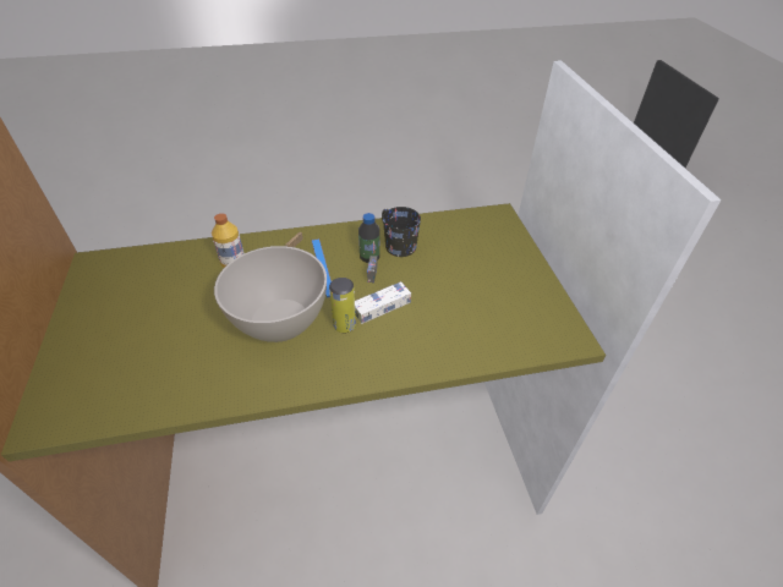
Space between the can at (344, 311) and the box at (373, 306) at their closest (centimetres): 1
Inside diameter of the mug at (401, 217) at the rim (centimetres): 10
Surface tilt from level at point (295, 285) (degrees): 59
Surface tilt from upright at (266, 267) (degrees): 18
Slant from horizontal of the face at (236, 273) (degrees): 78
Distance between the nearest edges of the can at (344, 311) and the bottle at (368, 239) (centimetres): 20
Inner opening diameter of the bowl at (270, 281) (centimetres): 23
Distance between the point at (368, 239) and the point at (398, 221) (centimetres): 14
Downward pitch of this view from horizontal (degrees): 45
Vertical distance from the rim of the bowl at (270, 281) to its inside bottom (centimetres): 12
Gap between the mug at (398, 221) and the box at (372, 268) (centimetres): 6
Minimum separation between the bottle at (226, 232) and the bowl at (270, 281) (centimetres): 11
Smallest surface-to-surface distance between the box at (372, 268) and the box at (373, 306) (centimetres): 6
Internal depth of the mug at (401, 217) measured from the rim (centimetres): 9
